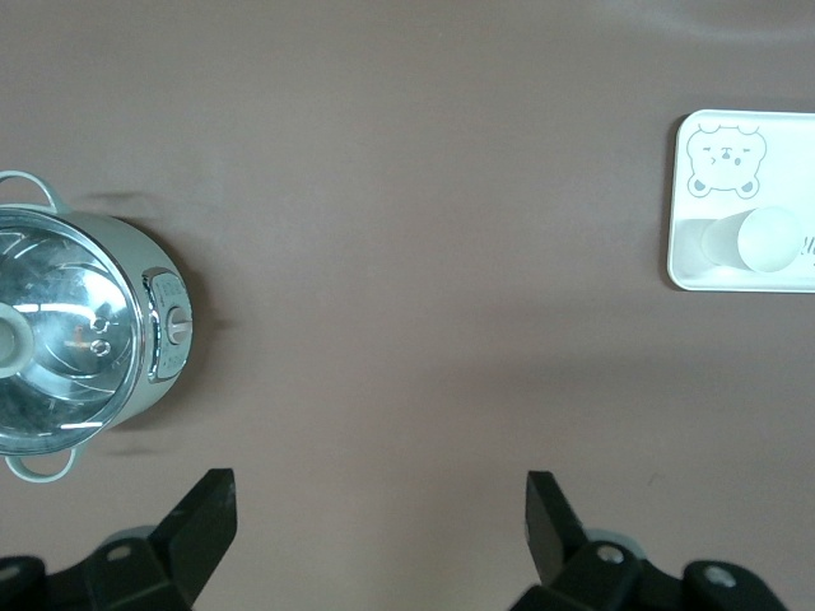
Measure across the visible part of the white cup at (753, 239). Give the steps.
Physical size ≈ 6.7 cm
Edges: (753, 209), (753, 270)
Apparent size = 270 - 209 = 61 px
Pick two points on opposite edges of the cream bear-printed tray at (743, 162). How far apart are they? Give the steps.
Physical size ≈ 22.2 cm
Edges: (740, 291), (745, 113)
Apparent size = √((745 - 740)² + (291 - 113)²) = 178 px
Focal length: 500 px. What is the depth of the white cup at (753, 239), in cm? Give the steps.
Depth = focal length · physical size / apparent size = 500 · 6.7 / 61 = 54.9 cm
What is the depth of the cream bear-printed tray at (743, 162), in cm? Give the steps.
Depth = focal length · physical size / apparent size = 500 · 22.2 / 178 = 62.4 cm
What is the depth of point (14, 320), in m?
0.44
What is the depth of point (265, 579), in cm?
65.3
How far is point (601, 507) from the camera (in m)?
0.66
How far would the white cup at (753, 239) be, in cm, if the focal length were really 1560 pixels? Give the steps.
Depth = focal length · physical size / apparent size = 1560 · 6.7 / 61 = 171.3 cm
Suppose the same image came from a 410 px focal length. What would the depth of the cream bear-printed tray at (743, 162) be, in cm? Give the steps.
Depth = focal length · physical size / apparent size = 410 · 22.2 / 178 = 51.1 cm
